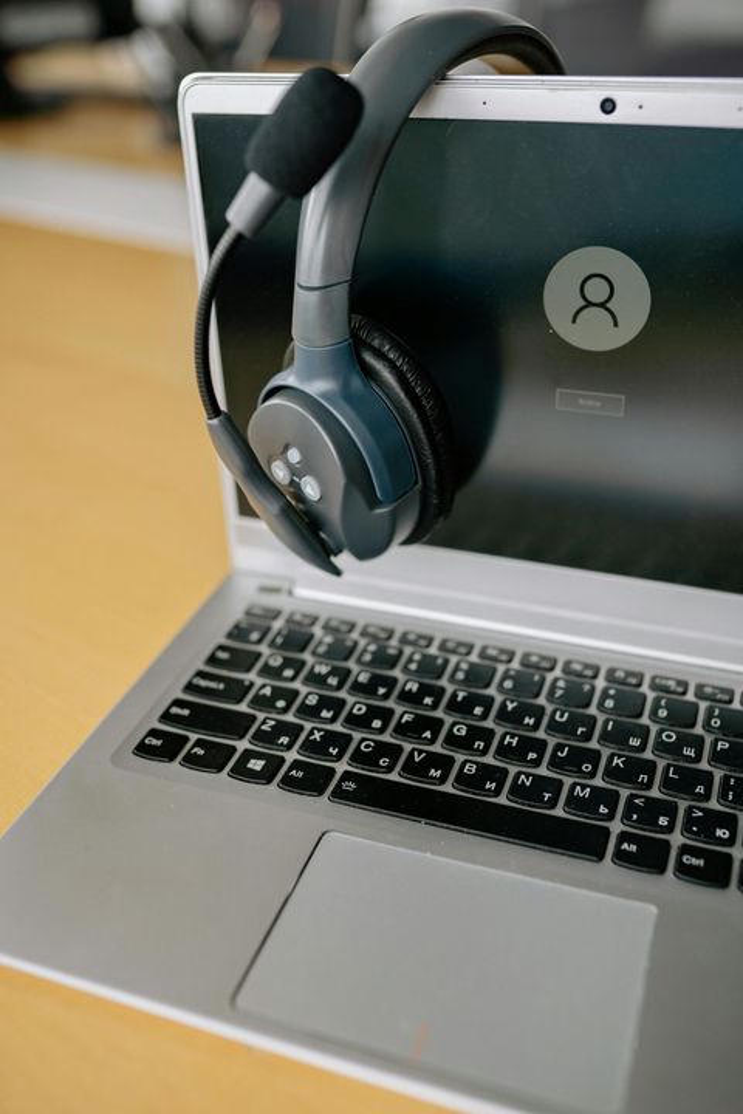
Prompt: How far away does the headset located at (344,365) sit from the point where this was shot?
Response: 543 millimetres

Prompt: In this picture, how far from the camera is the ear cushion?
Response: 558 millimetres

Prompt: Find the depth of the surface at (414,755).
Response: 556 millimetres

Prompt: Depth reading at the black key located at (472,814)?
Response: 532 millimetres

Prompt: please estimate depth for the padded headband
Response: 508 millimetres

